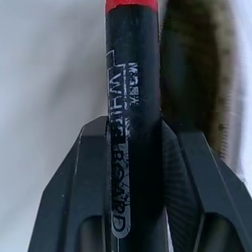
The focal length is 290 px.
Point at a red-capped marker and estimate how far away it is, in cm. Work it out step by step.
Pixel: (128, 64)
Edges: (108, 102), (158, 99)
Apparent span = sqrt((158 - 108)^2 + (102 - 99)^2) = 50 px
Actual span: about 1.7 cm
Depth = focal length * actual span / apparent span = 290 * 1.7 / 50 = 9.9 cm
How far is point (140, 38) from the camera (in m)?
0.096
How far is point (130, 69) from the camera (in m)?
0.093
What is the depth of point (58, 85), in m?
0.207
